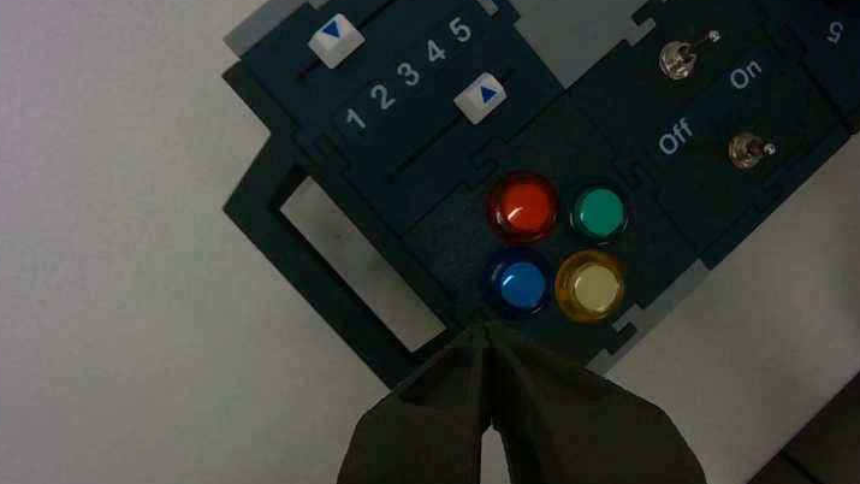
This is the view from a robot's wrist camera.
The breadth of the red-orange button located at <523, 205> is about 1.2 inches.
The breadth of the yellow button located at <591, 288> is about 1.2 inches.
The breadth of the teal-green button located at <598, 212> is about 0.9 inches.
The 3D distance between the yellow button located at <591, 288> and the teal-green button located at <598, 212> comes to 1.3 inches.
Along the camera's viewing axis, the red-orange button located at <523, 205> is 8.7 inches out.
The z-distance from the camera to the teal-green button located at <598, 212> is 8.8 inches.
